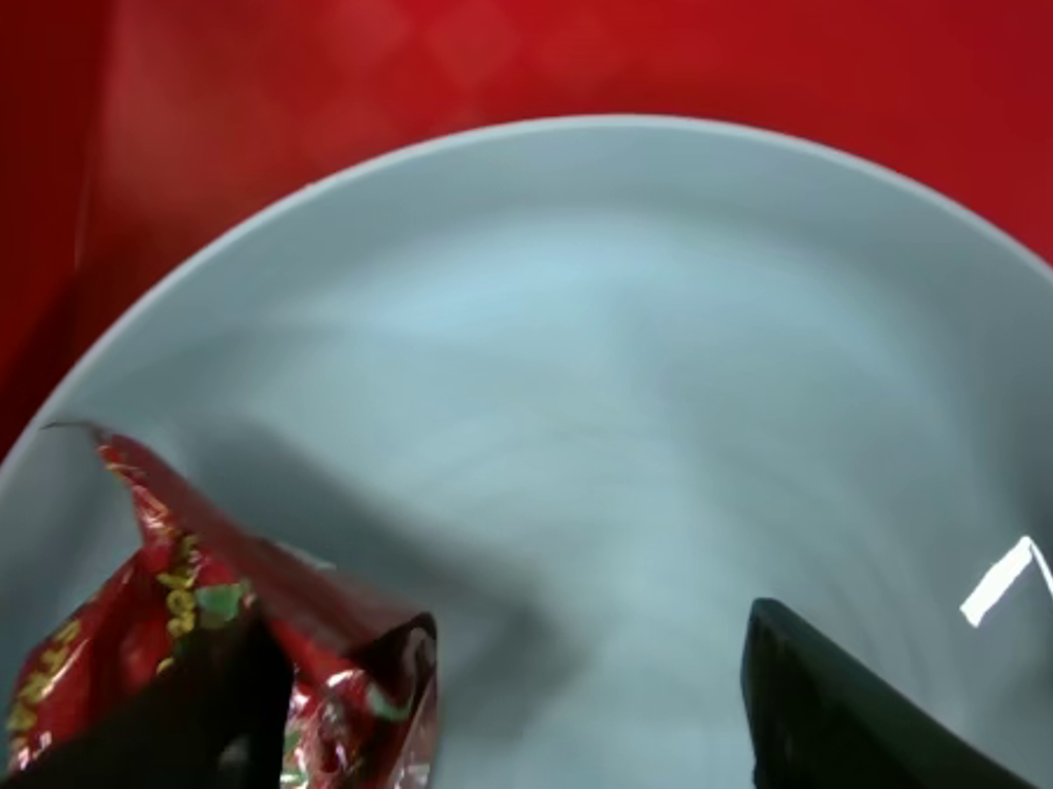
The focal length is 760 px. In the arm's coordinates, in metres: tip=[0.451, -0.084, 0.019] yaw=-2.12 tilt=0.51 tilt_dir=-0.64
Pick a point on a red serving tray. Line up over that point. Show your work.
Red serving tray: pixel (166, 80)
Going straight down, the gripper lands at: (509, 597)
Gap right in the image ≈ -0.056 m
Gap up in the image ≈ 0.080 m
Image right, in the arm's axes = (cos(yaw), sin(yaw)) = (cos(-2.12), sin(-2.12)) = (-0.522, -0.853)
Image up, in the arm's axes = (-sin(yaw), cos(yaw)) = (0.853, -0.522)
Move = gap right · image right + gap up · image up = -0.056 · (-0.522, -0.853) + 0.080 · (0.853, -0.522) = (0.097, 0.006) m
New position = tip + move = (0.451, -0.084) + (0.097, 0.006) = (0.548, -0.078) m
Distance to move = √(0.097² + 0.006²) = 0.097 m
Already lined up (within 0.02 m)? 0.097 ≥ 0.02, so no
